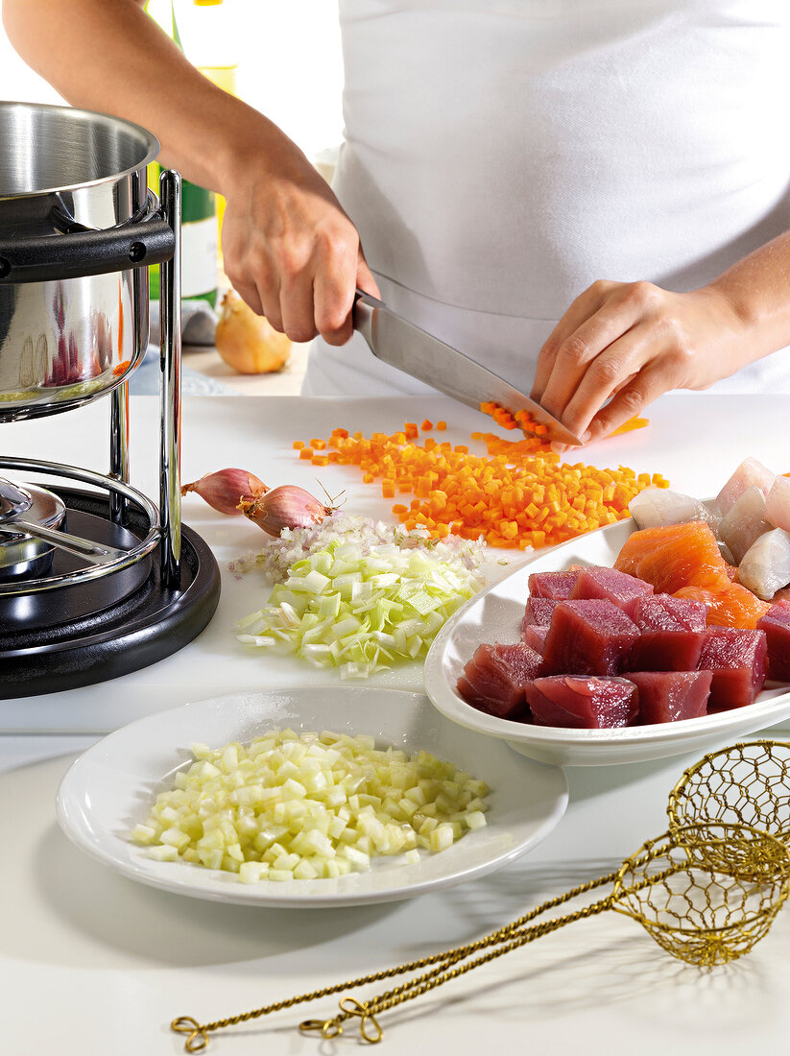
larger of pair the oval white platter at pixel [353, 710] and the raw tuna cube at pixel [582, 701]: The oval white platter
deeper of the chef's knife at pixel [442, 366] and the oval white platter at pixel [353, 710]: The chef's knife
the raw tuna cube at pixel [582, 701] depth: 77.7 centimetres
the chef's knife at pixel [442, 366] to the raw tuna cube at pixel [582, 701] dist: 48.5 centimetres
